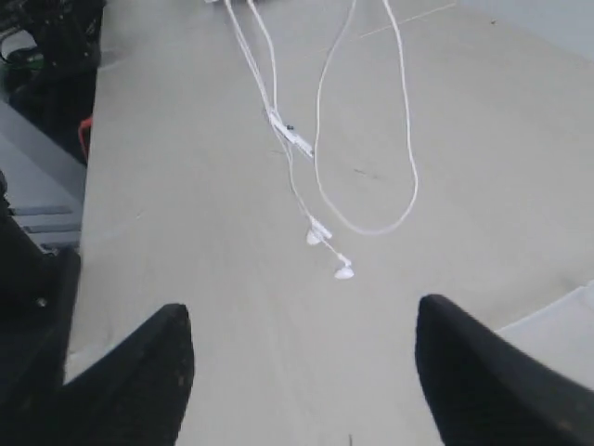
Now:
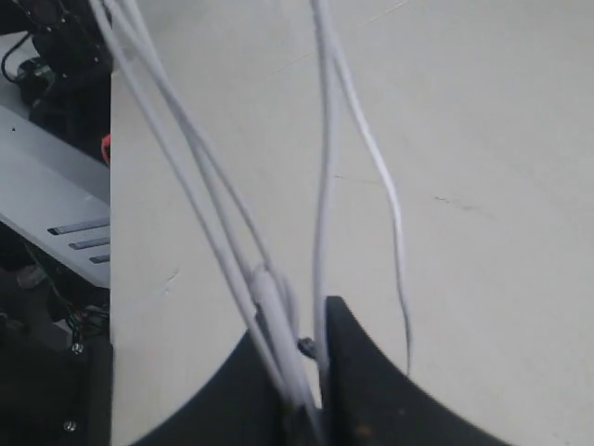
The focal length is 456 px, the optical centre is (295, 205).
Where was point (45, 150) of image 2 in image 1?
[19, 134]
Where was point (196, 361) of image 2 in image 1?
[152, 270]
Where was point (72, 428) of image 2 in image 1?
[43, 304]
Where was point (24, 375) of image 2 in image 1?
[14, 251]
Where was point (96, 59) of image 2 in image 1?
[85, 54]
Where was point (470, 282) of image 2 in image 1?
[368, 221]
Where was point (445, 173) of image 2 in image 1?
[364, 154]
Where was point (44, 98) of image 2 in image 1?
[29, 84]
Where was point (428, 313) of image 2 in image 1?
[335, 239]
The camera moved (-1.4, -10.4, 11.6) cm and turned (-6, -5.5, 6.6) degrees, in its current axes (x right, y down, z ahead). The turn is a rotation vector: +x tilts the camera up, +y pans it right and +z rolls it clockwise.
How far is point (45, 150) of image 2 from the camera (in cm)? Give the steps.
In image 1: (19, 134)
Lens distortion: small
With the camera's turn undone = (19, 134) rotated by (6, 5.5, -6.6) degrees = (63, 118)
Shift in y = 118 - 150 = -32 px
Pixels from centre = 118 - 205 = -87 px
Depth = (focal length * move down - pixels from centre * move ahead) / shift = (456 * (-10.4) - (-87) * 11.6) / (-32) = (-4742.4 - (-1009.2)) / (-32) = -3733.2 / (-32) = 116.7 cm
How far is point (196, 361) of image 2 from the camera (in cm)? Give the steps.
In image 1: (152, 270)
Lens distortion: small
With the camera's turn undone = (152, 270) rotated by (6, 5.5, -6.6) degrees = (205, 234)
Shift in y = 234 - 361 = -127 px
Pixels from centre = 234 - 205 = 29 px
Depth = (focal length * move down - pixels from centre * move ahead) / shift = (456 * (-10.4) - 29 * 11.6) / (-127) = (-4742.4 - 336.4) / (-127) = -5078.8 / (-127) = 40.0 cm
